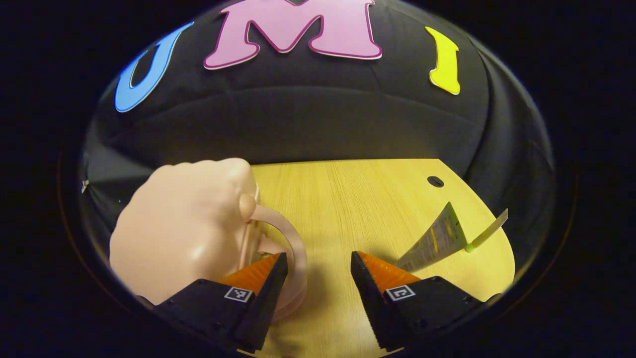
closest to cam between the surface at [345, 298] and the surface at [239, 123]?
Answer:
the surface at [345, 298]
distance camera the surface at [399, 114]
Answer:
13 inches
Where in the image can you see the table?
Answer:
[358, 199]
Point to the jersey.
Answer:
jersey not found
